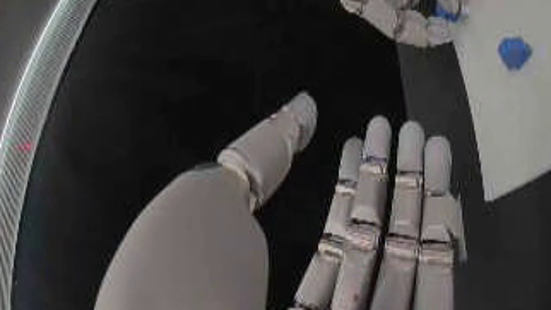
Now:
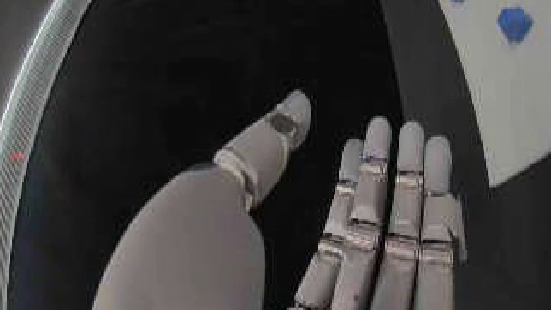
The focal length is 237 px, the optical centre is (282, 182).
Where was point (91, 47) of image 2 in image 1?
[99, 40]
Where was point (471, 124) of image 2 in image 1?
[470, 142]
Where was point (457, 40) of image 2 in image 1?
[460, 60]
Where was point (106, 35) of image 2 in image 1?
[115, 29]
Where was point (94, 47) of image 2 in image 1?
[103, 40]
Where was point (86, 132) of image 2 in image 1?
[93, 125]
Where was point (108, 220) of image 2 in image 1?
[114, 213]
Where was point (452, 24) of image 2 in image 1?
[456, 44]
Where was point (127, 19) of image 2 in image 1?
[136, 14]
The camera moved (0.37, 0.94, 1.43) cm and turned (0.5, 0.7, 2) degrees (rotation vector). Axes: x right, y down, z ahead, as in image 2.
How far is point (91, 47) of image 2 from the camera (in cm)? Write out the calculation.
Match in image 1: (99, 40)
Lens distortion: too large to triangulate
Estimated depth ~ 101.7 cm
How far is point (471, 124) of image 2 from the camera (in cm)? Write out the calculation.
Match in image 1: (470, 142)
Lens distortion: too large to triangulate
Estimated depth ~ 20.5 cm
